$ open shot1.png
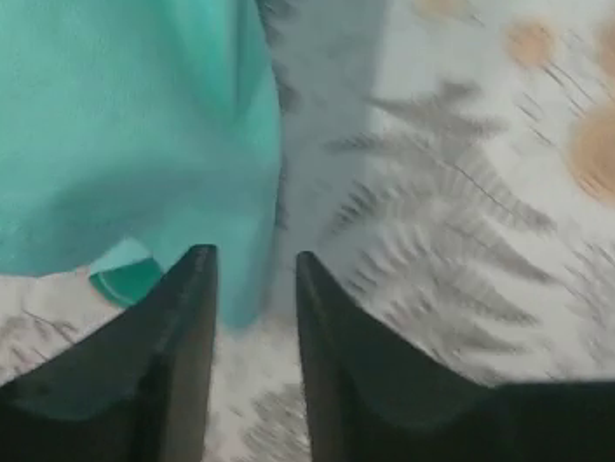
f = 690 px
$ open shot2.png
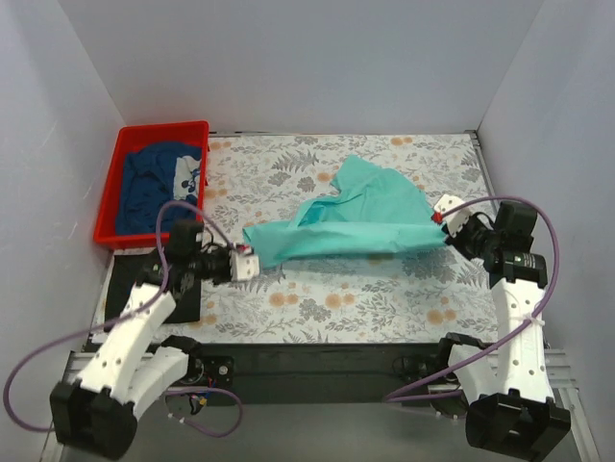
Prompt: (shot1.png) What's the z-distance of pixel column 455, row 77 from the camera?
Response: It's roughly 0.289m from the lens.

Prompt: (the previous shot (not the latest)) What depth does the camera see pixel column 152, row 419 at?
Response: Approximately 0.076m.

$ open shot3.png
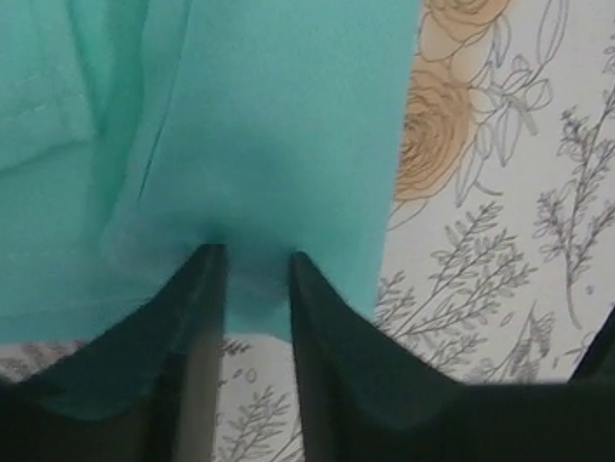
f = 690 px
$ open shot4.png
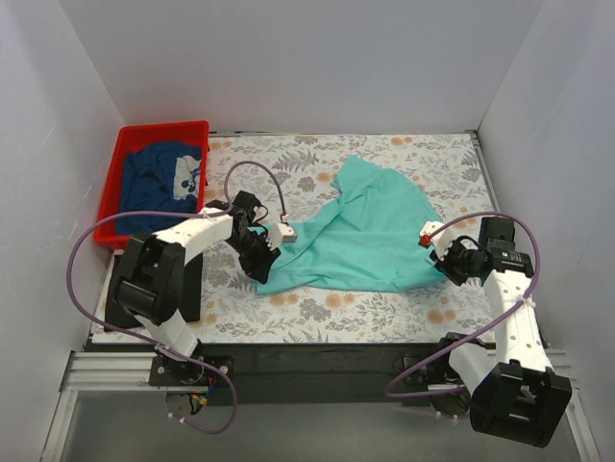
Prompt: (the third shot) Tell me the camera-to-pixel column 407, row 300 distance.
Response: Around 0.208m.

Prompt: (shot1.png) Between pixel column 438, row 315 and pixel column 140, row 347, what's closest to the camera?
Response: Should be pixel column 140, row 347.

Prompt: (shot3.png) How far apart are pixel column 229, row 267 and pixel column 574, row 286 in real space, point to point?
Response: Straight line: 0.136m.

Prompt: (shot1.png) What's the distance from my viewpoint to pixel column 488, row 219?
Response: Around 0.288m.

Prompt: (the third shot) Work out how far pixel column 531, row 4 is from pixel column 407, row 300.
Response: Looks like 0.090m.

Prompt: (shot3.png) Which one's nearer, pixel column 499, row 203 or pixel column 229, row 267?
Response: The closer one is pixel column 229, row 267.

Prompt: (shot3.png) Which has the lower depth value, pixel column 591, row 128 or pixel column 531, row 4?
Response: Pixel column 531, row 4 is the nearer one.

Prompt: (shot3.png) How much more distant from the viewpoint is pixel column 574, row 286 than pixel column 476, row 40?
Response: Roughly 0.062m farther from the camera.

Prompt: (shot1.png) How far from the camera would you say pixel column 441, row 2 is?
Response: The depth is 0.289m.

